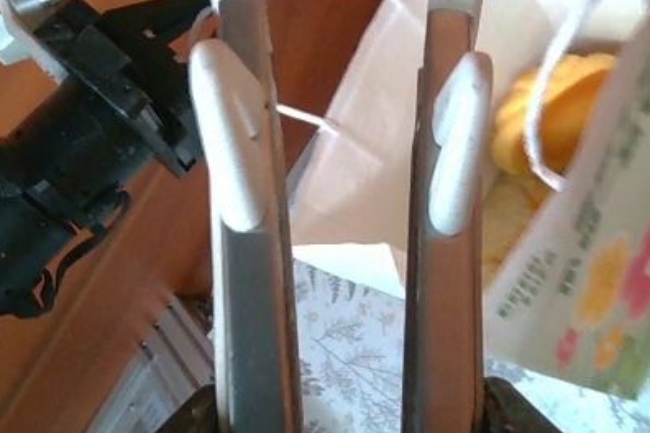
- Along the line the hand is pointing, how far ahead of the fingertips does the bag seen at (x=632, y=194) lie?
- 21 cm.
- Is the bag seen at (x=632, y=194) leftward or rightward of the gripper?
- Right.
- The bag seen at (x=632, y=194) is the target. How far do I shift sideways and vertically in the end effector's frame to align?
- 14 cm to the right, then 7 cm down.
